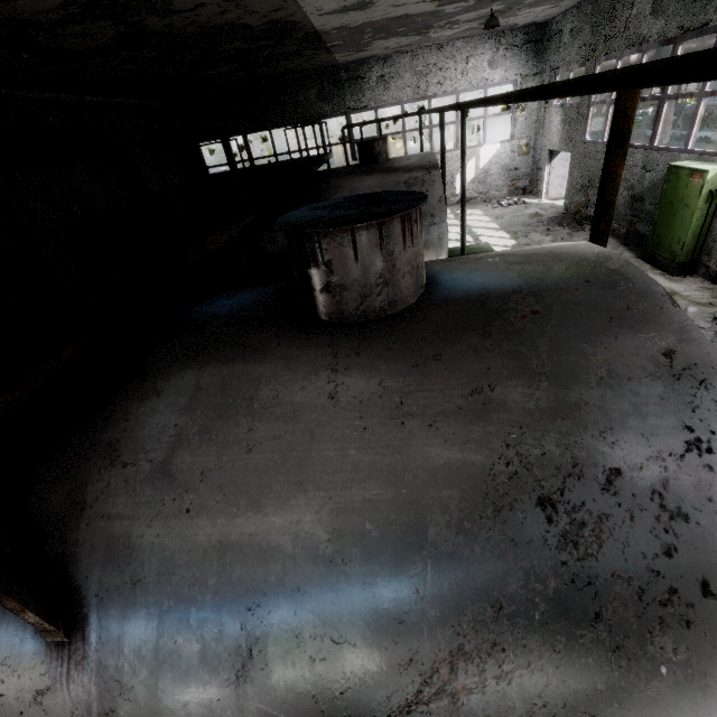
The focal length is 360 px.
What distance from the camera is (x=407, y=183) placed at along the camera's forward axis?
767 centimetres

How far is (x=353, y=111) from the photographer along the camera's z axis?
17562 millimetres

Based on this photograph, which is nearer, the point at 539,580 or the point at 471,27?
the point at 539,580

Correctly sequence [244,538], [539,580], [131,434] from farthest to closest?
[131,434], [244,538], [539,580]

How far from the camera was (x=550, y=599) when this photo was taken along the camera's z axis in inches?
47.0

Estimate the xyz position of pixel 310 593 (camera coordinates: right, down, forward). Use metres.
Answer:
(-0.17, 0.85, 1.30)

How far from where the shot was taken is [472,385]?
147 centimetres

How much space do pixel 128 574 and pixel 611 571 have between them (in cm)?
175

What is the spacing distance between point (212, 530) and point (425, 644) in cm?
88

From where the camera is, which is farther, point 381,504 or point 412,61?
point 412,61

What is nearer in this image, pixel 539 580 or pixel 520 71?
pixel 539 580

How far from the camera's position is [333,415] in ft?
4.94

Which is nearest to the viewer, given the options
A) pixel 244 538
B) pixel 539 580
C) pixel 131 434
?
pixel 539 580

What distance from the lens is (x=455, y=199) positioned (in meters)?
19.5

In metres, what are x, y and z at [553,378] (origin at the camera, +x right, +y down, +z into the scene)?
(0.78, 0.08, 1.43)

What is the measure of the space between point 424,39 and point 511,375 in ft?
60.4

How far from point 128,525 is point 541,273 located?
2235 millimetres

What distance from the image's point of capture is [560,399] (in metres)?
1.39

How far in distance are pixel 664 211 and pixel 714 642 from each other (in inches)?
460

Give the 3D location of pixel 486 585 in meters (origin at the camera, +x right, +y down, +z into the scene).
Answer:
(0.44, 0.77, 1.22)

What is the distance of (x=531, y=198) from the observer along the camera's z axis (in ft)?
59.7

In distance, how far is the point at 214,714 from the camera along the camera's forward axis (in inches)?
52.3

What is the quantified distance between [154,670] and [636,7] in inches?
655
